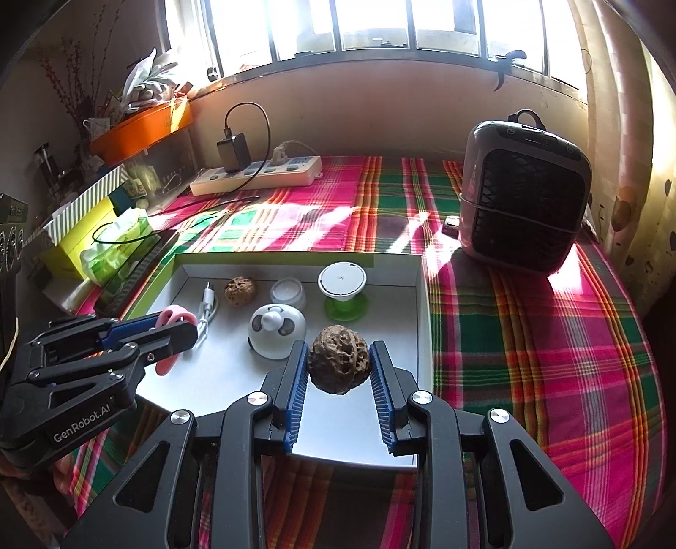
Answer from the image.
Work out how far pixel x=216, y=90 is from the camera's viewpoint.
16.9 inches
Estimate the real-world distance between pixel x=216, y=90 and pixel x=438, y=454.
27.1 inches
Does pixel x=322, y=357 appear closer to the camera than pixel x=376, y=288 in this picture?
yep
